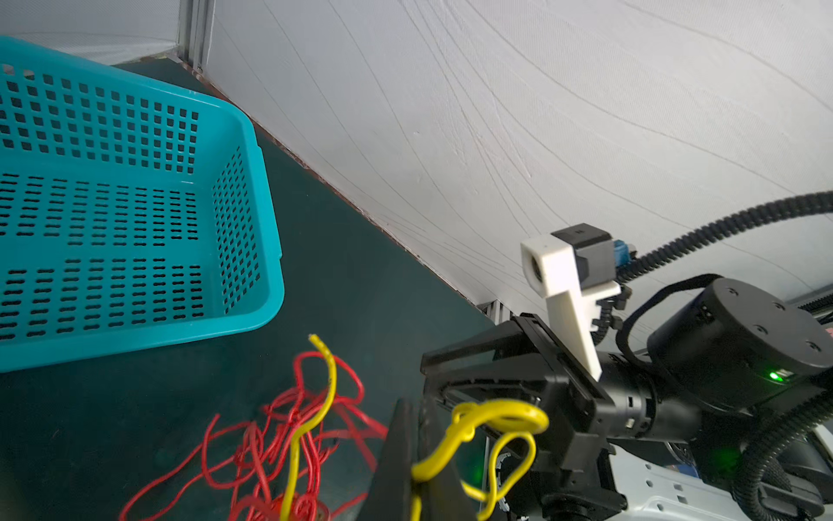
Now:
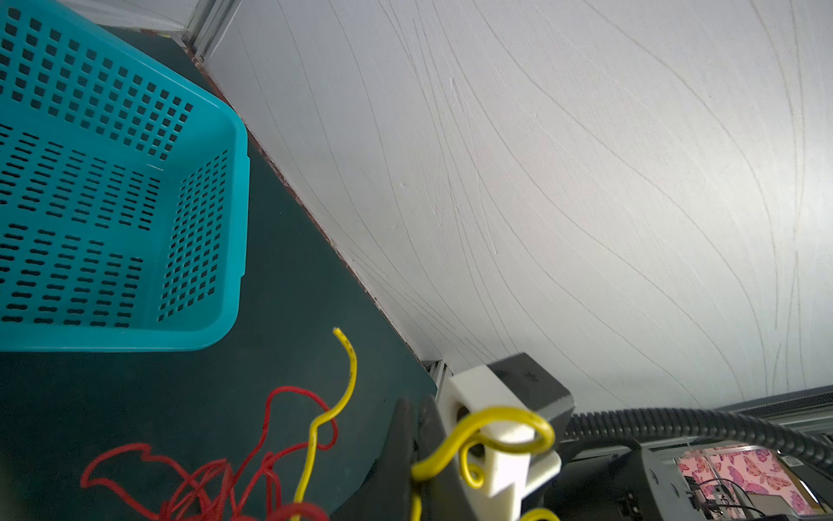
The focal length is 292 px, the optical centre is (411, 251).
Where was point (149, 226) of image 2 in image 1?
[197, 236]
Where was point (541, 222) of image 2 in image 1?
[575, 127]
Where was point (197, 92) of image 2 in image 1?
[197, 98]
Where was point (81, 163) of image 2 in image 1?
[127, 195]
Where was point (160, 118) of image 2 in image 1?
[175, 134]
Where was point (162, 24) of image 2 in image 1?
[156, 46]
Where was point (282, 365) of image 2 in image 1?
[341, 332]
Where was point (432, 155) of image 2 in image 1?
[439, 90]
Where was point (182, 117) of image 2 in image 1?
[193, 127]
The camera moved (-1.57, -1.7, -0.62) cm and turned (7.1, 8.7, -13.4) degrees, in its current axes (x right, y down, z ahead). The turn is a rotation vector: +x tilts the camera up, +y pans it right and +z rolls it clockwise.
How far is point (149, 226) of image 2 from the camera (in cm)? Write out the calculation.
In image 1: (197, 236)
Lens distortion: small
Without the rotation = (197, 236) rotated by (-7.1, -8.7, 13.4) degrees = (129, 211)
Shift in x = 129 - 149 = -20 px
Pixels from centre = 129 - 411 = -282 px
Depth = (focal length · move right - pixels from centre · move ahead) / shift = (292 · (-1.57) - (-282) · (-0.62)) / (-20) = (-458.44 - 174.84) / (-20) = -633.28 / (-20) = 31.7 cm
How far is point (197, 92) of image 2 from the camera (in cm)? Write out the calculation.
In image 1: (197, 98)
Lens distortion: small, but non-square pixels can throw off triangulation
Estimated depth ≈ 31.3 cm
